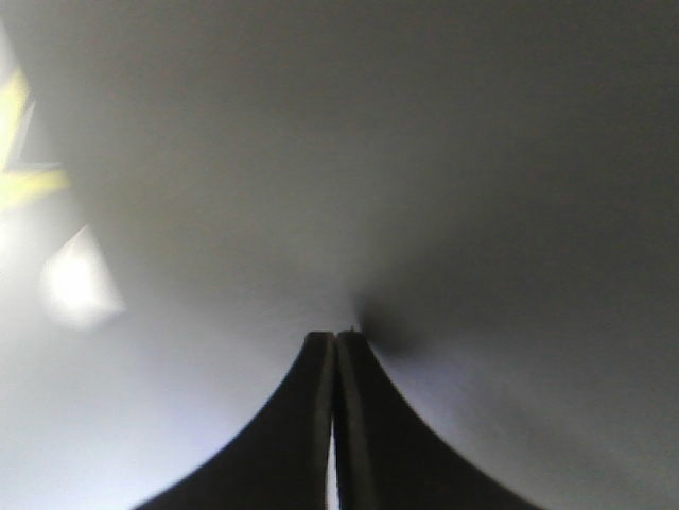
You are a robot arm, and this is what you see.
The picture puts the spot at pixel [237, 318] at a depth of 16.7 centimeters.
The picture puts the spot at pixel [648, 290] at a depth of 8.3 centimeters.
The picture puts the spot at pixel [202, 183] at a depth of 15.5 centimeters.
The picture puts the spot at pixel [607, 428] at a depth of 9.4 centimeters.
